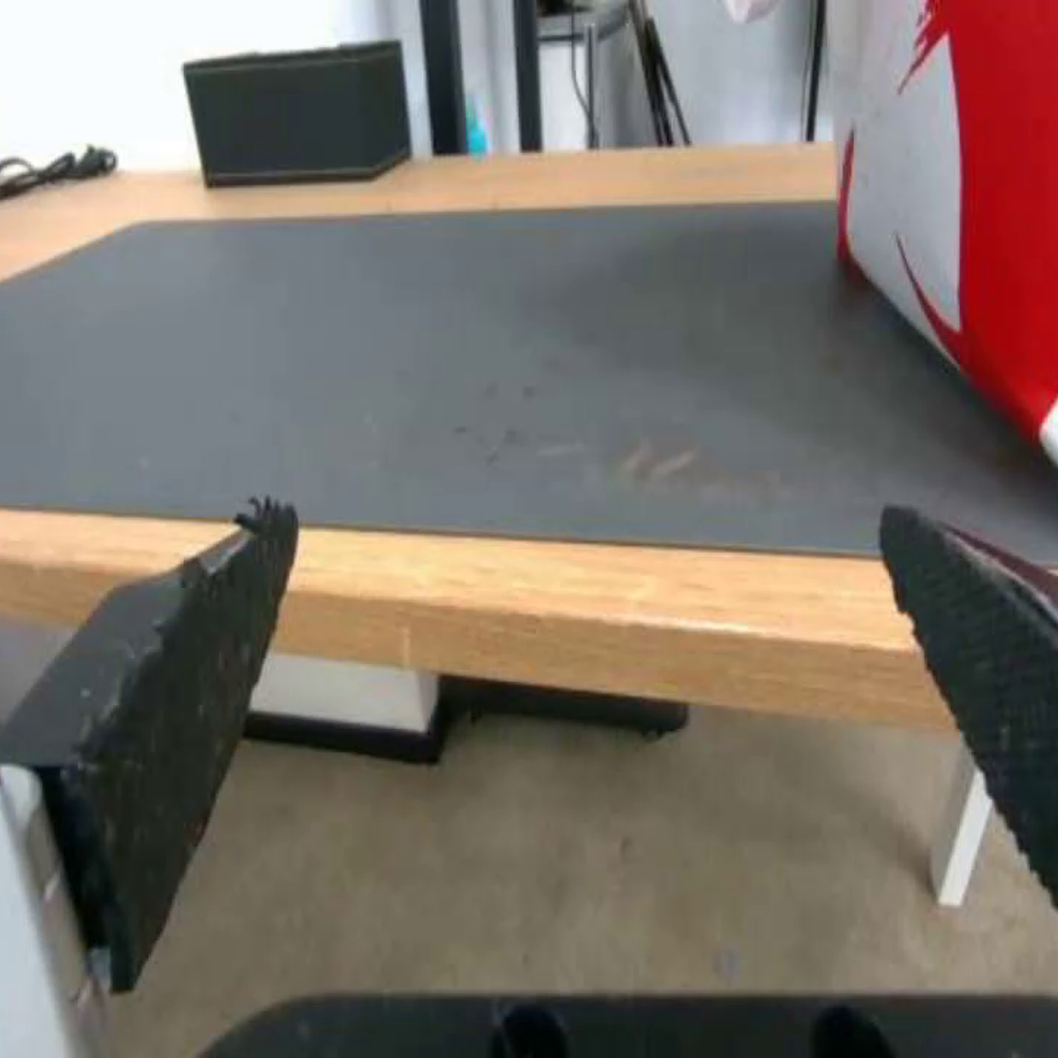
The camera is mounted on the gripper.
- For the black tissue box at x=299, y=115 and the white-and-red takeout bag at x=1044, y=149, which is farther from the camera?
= black tissue box
